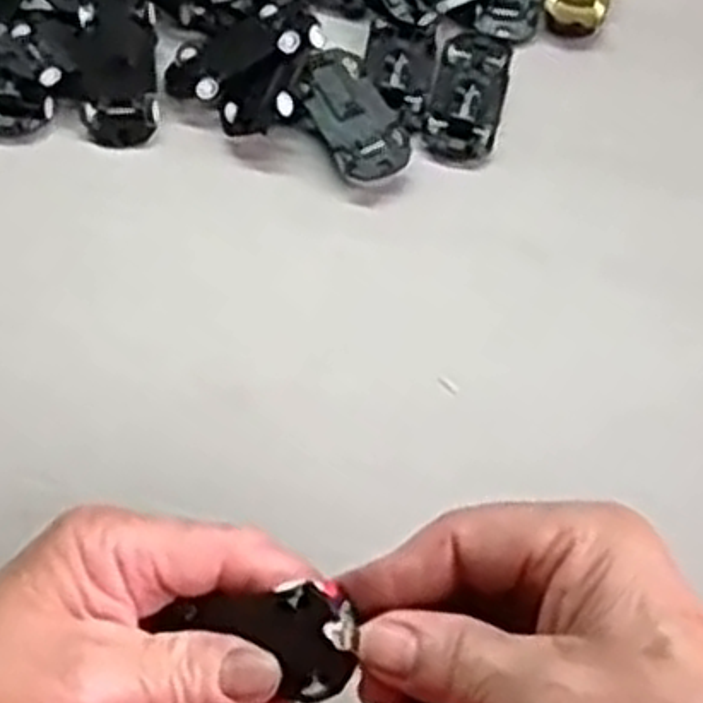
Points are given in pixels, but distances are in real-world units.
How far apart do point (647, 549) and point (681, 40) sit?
293mm

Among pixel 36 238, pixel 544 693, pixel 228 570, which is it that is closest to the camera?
pixel 544 693

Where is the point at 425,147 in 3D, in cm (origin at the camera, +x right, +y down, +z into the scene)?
(3.0, -8.4, 48.0)

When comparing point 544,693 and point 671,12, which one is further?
point 671,12

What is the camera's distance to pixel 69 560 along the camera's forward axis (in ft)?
1.04

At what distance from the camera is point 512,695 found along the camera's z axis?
278 mm

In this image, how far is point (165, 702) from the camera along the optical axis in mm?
312

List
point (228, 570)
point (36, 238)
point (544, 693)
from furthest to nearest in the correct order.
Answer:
point (36, 238), point (228, 570), point (544, 693)

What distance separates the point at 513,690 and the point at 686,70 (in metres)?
0.32

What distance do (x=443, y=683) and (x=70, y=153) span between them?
0.28 meters

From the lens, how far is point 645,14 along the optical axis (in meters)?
0.51

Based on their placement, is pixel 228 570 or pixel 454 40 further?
pixel 454 40

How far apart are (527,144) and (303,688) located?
0.26 meters

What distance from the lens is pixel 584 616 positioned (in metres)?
0.28

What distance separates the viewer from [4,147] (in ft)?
1.59

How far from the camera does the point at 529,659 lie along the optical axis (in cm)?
28.2

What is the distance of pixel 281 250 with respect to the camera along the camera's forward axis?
46.8cm

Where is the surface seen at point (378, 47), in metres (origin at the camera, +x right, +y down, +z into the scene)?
(0.012, -0.130, 0.498)

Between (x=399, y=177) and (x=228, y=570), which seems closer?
(x=228, y=570)

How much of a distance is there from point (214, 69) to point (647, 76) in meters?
0.18

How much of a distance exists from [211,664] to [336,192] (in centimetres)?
21.9

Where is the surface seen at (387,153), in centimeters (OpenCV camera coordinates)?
(1.4, -7.9, 46.9)

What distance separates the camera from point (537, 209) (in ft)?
1.54
